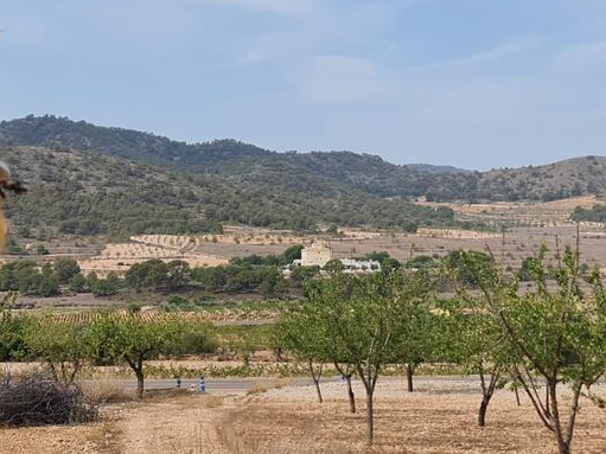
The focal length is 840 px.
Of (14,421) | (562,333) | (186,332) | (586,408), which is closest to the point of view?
(562,333)

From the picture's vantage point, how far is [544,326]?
1142 centimetres

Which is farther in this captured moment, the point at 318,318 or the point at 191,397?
the point at 191,397

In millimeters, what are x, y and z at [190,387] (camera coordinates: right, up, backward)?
(-4694, -6675, -34867)

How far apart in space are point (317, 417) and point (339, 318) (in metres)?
5.31

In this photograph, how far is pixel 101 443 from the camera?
18850 mm

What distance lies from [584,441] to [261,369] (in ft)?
88.3

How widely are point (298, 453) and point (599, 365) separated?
451 centimetres

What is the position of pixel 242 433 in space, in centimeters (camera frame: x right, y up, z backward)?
(-136, -465, -1884)

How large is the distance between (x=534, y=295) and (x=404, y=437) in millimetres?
9330

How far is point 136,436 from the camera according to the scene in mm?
20038

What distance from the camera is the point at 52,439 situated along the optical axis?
19.4 meters

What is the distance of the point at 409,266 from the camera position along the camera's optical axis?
63.0ft

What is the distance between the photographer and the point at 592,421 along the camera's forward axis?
77.6 ft

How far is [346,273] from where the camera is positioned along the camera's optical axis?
898 inches

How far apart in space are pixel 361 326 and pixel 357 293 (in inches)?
49.4

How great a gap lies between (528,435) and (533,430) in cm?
110

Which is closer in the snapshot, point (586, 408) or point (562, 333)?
point (562, 333)

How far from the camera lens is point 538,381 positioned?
122 ft

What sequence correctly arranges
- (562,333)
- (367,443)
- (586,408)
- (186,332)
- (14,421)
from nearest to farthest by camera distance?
(562,333)
(367,443)
(14,421)
(586,408)
(186,332)

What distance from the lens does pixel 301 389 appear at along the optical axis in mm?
34543

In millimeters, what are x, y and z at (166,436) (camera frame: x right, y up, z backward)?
(-3181, -4898, -19496)

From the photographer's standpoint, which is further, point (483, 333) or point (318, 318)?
point (318, 318)
